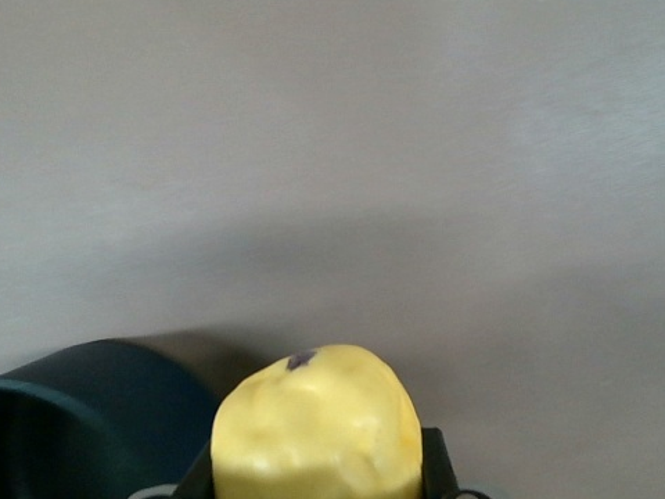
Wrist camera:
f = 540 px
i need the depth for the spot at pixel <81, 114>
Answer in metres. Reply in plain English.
The range from the camera to the spot at pixel <81, 114> is 0.307 metres.
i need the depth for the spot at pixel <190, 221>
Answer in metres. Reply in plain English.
From the viewpoint of this photo, the spot at pixel <190, 221> is 0.298 metres away.
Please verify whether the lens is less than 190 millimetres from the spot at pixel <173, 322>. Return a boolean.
False
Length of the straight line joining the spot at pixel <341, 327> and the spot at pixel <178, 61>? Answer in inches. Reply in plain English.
The Euclidean distance from the spot at pixel <341, 327> to the spot at pixel <178, 61> measures 6.6 inches.
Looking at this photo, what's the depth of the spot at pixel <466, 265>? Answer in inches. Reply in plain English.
The distance between the lens and the spot at pixel <466, 265> is 10.6 inches.
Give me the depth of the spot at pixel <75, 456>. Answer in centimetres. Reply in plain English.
The camera sees the spot at pixel <75, 456> at a depth of 31.6 centimetres.
